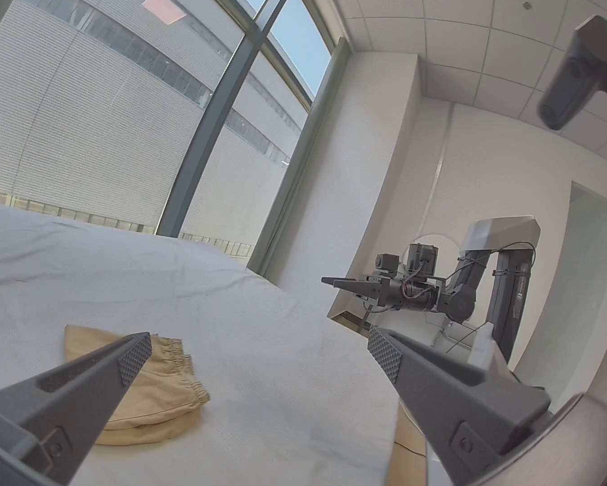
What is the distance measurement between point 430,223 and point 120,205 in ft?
9.578

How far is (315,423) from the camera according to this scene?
18.63 inches

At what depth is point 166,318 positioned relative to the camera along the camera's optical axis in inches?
22.67

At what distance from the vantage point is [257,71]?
1.531m

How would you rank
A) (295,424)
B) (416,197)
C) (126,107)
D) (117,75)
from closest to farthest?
(295,424) < (117,75) < (126,107) < (416,197)

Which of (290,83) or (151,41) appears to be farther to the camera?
(290,83)

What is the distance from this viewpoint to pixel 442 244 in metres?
2.450

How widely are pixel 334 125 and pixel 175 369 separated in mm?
2430

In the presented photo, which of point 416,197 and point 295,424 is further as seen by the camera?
point 416,197

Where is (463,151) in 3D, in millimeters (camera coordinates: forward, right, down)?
(2471, 1969, -1030)

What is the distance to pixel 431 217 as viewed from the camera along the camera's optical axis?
8.386 ft

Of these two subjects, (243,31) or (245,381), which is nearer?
(245,381)

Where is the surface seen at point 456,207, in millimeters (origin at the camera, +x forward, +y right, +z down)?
(2470, 1764, -361)

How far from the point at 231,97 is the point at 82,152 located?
998mm

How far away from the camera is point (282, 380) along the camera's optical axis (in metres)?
0.576

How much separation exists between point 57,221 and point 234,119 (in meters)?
1.349

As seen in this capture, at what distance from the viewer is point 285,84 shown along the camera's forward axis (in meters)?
1.860

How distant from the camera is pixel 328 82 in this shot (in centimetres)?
213.3

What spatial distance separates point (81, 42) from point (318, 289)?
2.414 m

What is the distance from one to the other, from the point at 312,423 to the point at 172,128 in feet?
5.207

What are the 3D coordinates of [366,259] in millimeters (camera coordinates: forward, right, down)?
(2566, 687, 179)

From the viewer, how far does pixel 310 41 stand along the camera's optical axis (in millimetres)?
1922

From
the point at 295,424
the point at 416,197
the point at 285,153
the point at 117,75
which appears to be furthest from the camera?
the point at 416,197
